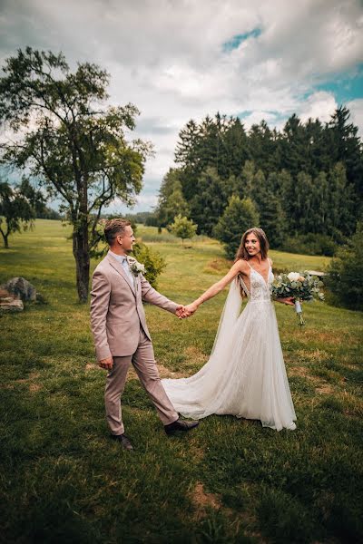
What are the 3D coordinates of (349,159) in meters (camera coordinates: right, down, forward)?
(39.11, -26.25, 71.94)

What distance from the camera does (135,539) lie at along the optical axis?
2660mm

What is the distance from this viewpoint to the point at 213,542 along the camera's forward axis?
265 cm

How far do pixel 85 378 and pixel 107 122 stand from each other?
12.7 meters

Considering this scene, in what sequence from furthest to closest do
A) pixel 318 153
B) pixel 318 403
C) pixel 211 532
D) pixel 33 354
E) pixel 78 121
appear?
pixel 318 153 → pixel 78 121 → pixel 33 354 → pixel 318 403 → pixel 211 532

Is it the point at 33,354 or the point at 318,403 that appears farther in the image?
the point at 33,354

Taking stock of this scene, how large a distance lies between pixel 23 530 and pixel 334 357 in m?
7.37

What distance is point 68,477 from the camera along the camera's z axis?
3279mm

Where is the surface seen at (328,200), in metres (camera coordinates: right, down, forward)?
(30.73, -14.94, 64.94)

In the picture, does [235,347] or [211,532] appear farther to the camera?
[235,347]

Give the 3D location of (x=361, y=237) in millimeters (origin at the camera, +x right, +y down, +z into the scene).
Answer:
(15415, -2990, 26500)

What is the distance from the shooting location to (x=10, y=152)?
1433 cm

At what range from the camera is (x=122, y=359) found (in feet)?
12.7

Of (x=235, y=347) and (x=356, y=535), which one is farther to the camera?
(x=235, y=347)

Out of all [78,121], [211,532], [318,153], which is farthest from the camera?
[318,153]

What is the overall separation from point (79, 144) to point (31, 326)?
9.45m

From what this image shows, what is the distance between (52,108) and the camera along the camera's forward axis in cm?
1433

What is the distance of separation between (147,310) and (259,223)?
165 feet

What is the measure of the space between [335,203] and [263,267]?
67.9 m

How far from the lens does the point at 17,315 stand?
11070 millimetres

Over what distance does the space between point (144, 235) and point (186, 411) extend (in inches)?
2444

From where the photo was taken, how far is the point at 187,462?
365 cm

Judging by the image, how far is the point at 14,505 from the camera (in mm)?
2865
